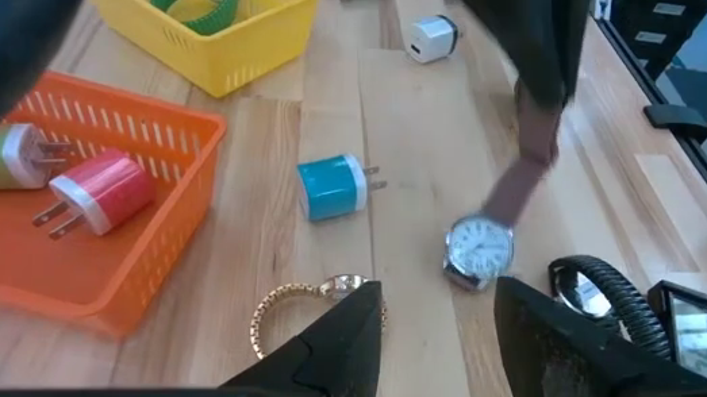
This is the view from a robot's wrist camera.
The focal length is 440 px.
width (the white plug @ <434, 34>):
1.8 inches
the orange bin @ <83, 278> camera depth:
8.4 inches
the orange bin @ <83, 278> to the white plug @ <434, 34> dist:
11.8 inches
